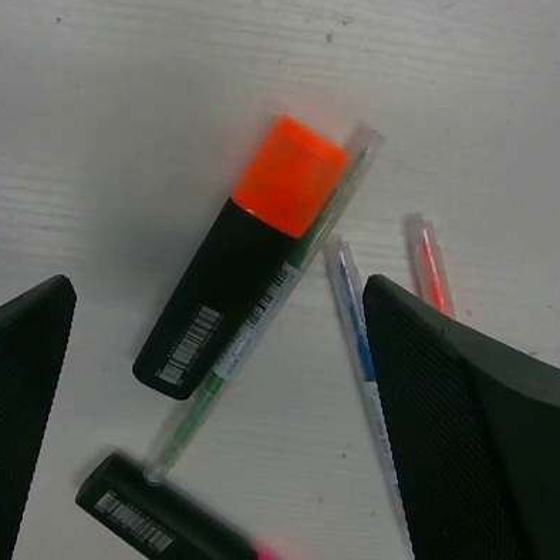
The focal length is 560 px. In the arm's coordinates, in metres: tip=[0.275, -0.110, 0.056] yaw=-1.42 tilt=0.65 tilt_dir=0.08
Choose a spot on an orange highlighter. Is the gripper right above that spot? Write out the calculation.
Orange highlighter: at (250, 260)
Going straight down, the gripper lands at: (209, 279)
Gap right in the picture ≈ 0.013 m
Gap up in the picture ≈ 0.007 m
Picture right, in the arm's axes = (cos(yaw), sin(yaw)) = (cos(-1.42), sin(-1.42)) = (0.150, -0.989)
Picture up, in the arm's axes = (-sin(yaw), cos(yaw)) = (0.989, 0.150)
Move = gap right × picture right + gap up × picture up = 0.013 × (0.150, -0.989) + 0.007 × (0.989, 0.150) = (0.009, -0.012) m
Target = tip + move = (0.275, -0.110) + (0.009, -0.012) = (0.284, -0.122) m
Distance to move = √(0.009² + (-0.012)²) = 0.015 m
Lined up (within 0.02 m)? 0.015 < 0.02, so yes
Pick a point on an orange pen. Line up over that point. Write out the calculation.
Orange pen: at (429, 266)
Going straight down, the gripper lands at: (209, 279)
Gap right in the picture ≈ 0.079 m
Gap up in the picture ≈ 0.000 m
Picture right, in the arm's axes = (cos(yaw), sin(yaw)) = (cos(-1.42), sin(-1.42)) = (0.150, -0.989)
Picture up, in the arm's axes = (-sin(yaw), cos(yaw)) = (0.989, 0.150)
Move = gap right × picture right + gap up × picture up = 0.079 × (0.150, -0.989) + 0.000 × (0.989, 0.150) = (0.012, -0.078) m
Target = tip + move = (0.275, -0.110) + (0.012, -0.078) = (0.287, -0.188) m
Distance to move = √(0.012² + (-0.078)²) = 0.079 m
Lined up to begin with (within 0.02 m)? 0.079 ≥ 0.02, so no
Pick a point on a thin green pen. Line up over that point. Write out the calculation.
Thin green pen: at (206, 400)
Going straight down, the gripper lands at: (209, 279)
Gap right in the picture ≈ -0.001 m
Gap up in the picture ≈ -0.050 m
Picture right, in the arm's axes = (cos(yaw), sin(yaw)) = (cos(-1.42), sin(-1.42)) = (0.150, -0.989)
Picture up, in the arm's axes = (-sin(yaw), cos(yaw)) = (0.989, 0.150)
Move = gap right × picture right + gap up × picture up = -0.001 × (0.150, -0.989) + (-0.050) × (0.989, 0.150) = (-0.050, -0.007) m
Target = tip + move = (0.275, -0.110) + (-0.050, -0.007) = (0.225, -0.117) m
Distance to move = √((-0.050)² + (-0.007)²) = 0.050 m
Lined up to begin with (within 0.02 m)? 0.050 ≥ 0.02, so no
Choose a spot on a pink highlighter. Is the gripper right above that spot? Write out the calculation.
Pink highlighter: at (158, 519)
Going straight down, the gripper lands at: (209, 279)
Gap right in the picture ≈ -0.019 m
Gap up in the picture ≈ -0.093 m
Picture right, in the arm's axes = (cos(yaw), sin(yaw)) = (cos(-1.42), sin(-1.42)) = (0.150, -0.989)
Picture up, in the arm's axes = (-sin(yaw), cos(yaw)) = (0.989, 0.150)
Move = gap right × picture right + gap up × picture up = -0.019 × (0.150, -0.989) + (-0.093) × (0.989, 0.150) = (-0.095, 0.005) m
Target = tip + move = (0.275, -0.110) + (-0.095, 0.005) = (0.180, -0.105) m
Distance to move = √((-0.095)² + 0.005²) = 0.095 m
Lined up (within 0.02 m)? 0.095 ≥ 0.02, so no
